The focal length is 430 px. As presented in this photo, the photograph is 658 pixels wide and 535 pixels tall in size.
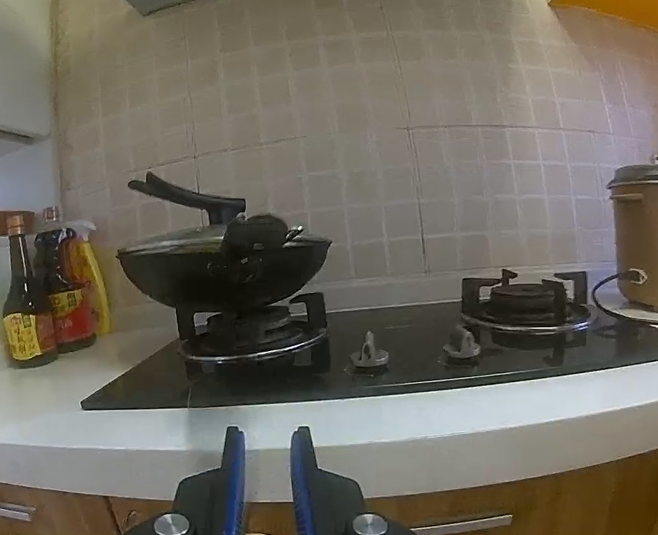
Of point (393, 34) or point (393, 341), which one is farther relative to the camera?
point (393, 34)

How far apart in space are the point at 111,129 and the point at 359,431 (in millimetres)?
889

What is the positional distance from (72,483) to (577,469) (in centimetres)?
45.4

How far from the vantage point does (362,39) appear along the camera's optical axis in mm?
846

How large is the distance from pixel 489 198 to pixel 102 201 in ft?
2.790

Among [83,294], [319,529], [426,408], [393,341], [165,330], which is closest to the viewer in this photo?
[319,529]

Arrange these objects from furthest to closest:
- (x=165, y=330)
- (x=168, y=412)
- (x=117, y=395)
1. (x=165, y=330)
2. (x=117, y=395)
3. (x=168, y=412)

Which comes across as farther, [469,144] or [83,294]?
[469,144]

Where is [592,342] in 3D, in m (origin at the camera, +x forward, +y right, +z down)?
(0.449, 0.326, 0.075)

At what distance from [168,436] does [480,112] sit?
2.798 feet

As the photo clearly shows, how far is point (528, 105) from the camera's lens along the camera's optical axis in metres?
0.846

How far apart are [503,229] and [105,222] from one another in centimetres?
87.6

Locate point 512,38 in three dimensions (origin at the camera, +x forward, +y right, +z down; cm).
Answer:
(83.4, 43.6, -54.4)

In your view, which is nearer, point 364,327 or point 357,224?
point 364,327

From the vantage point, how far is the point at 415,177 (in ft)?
2.838

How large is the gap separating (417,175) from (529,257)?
0.974ft

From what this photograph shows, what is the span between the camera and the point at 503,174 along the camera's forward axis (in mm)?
858

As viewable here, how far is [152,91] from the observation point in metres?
0.864

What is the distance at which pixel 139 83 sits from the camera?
2.830 feet

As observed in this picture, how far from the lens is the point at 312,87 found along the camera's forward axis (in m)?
0.858

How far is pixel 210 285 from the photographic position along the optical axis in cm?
50.4

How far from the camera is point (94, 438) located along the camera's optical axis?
1.044ft

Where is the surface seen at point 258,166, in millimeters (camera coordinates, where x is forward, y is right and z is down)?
(872, -140, -212)
